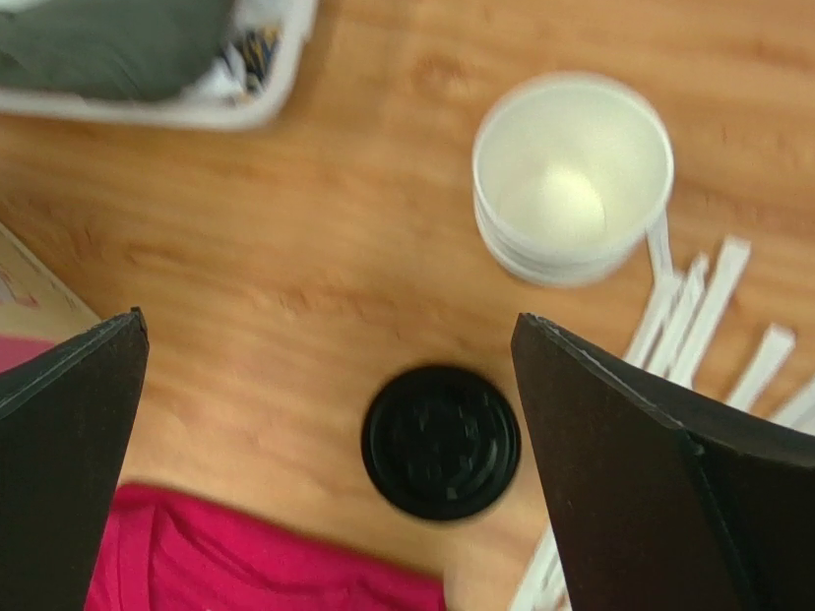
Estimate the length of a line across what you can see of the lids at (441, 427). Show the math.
True size ≈ 8.9 cm
Edges: (441, 364), (441, 522)
Apparent size = 522 − 364 = 158 px
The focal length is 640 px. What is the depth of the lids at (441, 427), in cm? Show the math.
Depth = focal length × true size / apparent size = 640 × 8.9 / 158 = 36.1 cm
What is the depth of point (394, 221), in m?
0.452
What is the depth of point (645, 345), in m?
0.401
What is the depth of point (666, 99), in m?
0.436
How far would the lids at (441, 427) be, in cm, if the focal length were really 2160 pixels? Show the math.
Depth = focal length × true size / apparent size = 2160 × 8.9 / 158 = 121.7 cm
